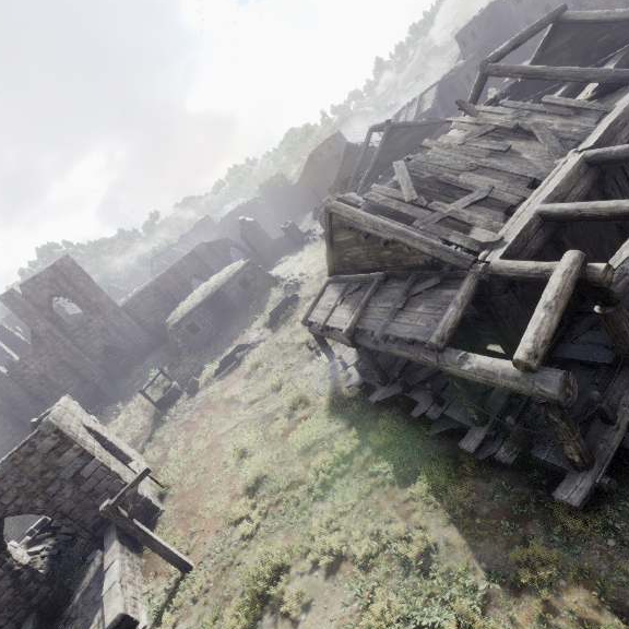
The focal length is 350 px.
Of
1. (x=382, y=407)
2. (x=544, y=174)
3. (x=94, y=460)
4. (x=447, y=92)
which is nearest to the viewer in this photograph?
(x=544, y=174)

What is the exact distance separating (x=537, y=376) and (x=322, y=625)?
6550 mm

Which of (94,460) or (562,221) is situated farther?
(94,460)

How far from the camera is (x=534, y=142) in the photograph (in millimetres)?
10866

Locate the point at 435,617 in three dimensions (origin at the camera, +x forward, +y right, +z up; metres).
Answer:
(6.30, 2.15, -5.39)

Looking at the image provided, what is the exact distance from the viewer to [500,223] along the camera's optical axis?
31.1ft

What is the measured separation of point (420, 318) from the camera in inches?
377

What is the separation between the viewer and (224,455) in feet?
50.7

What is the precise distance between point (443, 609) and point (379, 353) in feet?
30.6

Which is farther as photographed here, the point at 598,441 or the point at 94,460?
the point at 94,460

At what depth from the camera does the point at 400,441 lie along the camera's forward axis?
10918mm

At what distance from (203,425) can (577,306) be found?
57.7ft

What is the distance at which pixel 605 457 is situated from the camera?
21.9ft

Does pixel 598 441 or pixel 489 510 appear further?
pixel 489 510

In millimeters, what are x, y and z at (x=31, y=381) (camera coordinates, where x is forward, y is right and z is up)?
(28884, -23152, -5448)

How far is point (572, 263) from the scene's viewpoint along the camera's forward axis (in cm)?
662

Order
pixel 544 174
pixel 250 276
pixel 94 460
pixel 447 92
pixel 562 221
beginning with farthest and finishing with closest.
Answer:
pixel 447 92
pixel 250 276
pixel 94 460
pixel 544 174
pixel 562 221

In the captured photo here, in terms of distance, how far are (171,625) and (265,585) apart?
10.7ft

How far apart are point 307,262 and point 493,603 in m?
26.5

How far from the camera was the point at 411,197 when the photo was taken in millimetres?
10933

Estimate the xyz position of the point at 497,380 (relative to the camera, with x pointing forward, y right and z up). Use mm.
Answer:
(6996, 3670, -1316)

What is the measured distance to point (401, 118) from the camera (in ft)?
140

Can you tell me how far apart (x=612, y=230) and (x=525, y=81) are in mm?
12352
